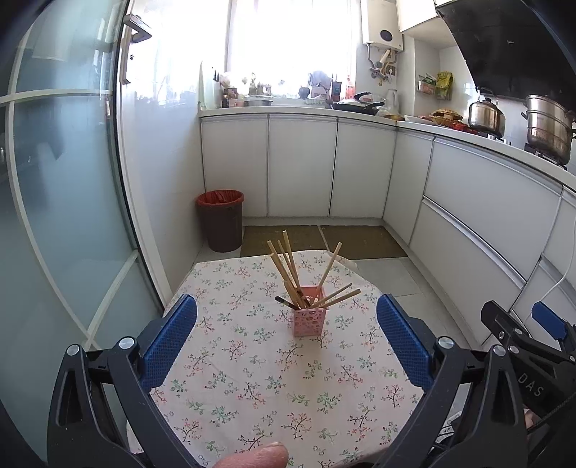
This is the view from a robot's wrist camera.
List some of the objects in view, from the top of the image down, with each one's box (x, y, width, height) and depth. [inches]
- green plastic bag: [435, 71, 18, 29]; 43.2 in
- red bottle: [345, 75, 10, 24]; 60.6 in
- black frying pan: [332, 92, 53, 23]; 48.7 in
- brown trash can: [196, 190, 48, 62]; 43.1 in
- brown floor mat: [240, 225, 86, 32]; 53.9 in
- brown floor mat: [321, 226, 86, 34]; 53.9 in
- pink plastic basket: [292, 286, 35, 51]; 18.1 in

